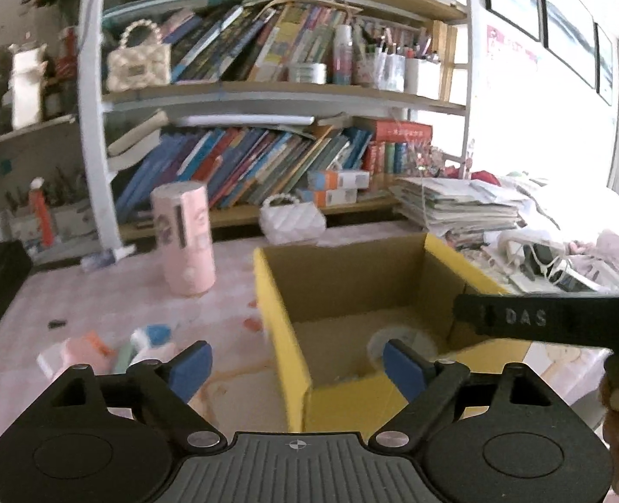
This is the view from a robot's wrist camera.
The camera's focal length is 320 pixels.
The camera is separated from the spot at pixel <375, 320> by 17 inches.
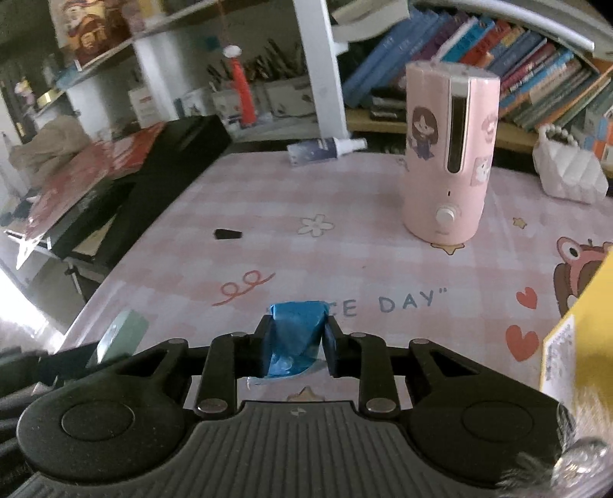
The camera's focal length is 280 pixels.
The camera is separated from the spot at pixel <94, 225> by 15 inches.
